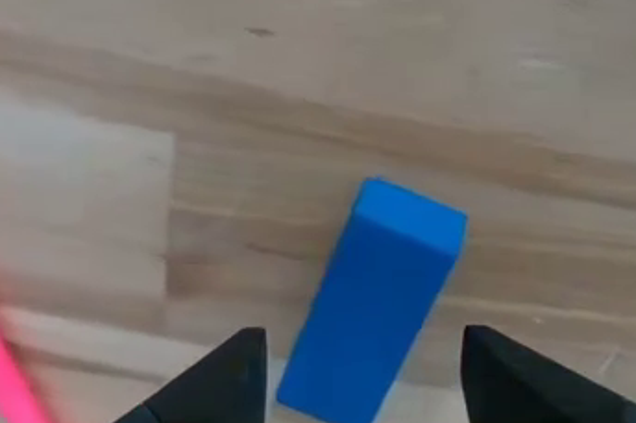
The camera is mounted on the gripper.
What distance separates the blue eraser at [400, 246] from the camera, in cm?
About 10.8 cm.

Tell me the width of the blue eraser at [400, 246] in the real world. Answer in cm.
I'd estimate 2.0 cm.

